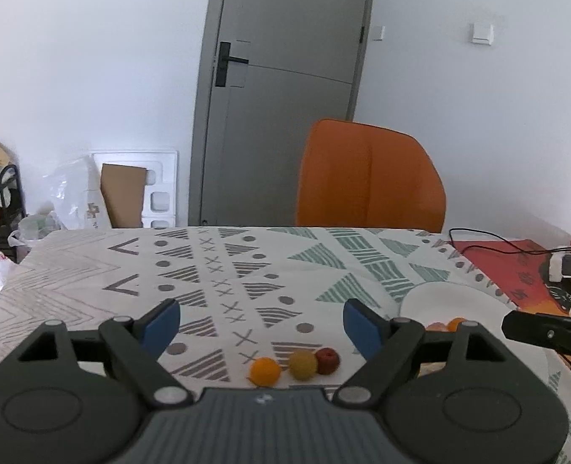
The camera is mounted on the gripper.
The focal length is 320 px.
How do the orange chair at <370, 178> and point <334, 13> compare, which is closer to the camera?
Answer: orange chair at <370, 178>
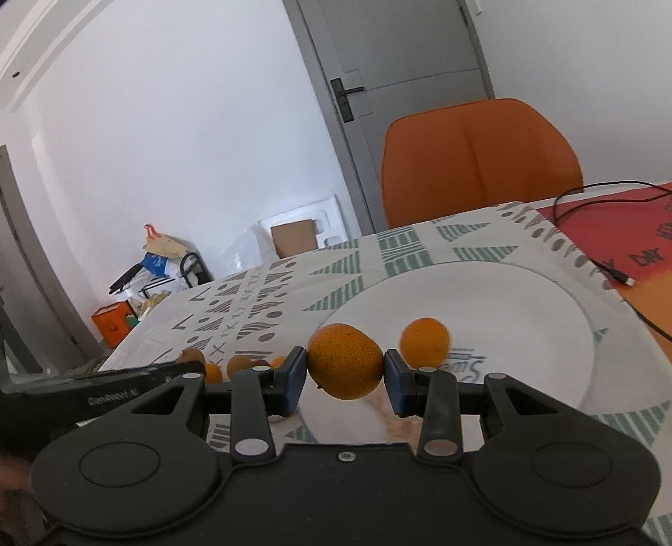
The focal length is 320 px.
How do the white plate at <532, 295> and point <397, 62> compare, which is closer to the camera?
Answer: white plate at <532, 295>
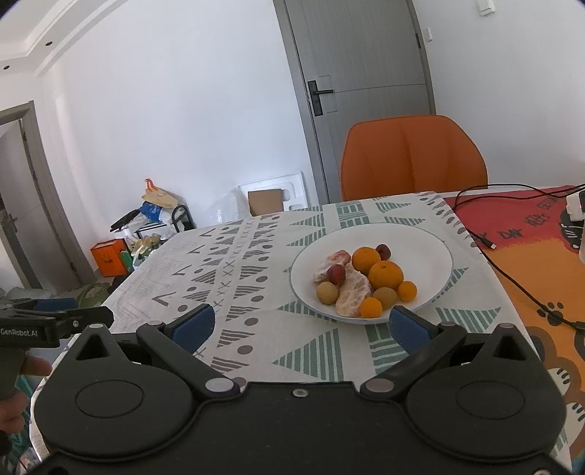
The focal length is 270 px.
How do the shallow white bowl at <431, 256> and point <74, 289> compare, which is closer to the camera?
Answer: shallow white bowl at <431, 256>
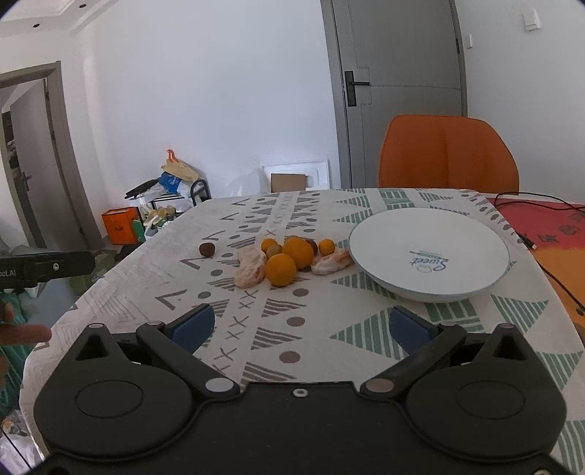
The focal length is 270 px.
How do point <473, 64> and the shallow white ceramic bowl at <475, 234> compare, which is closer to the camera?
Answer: shallow white ceramic bowl at <475, 234>
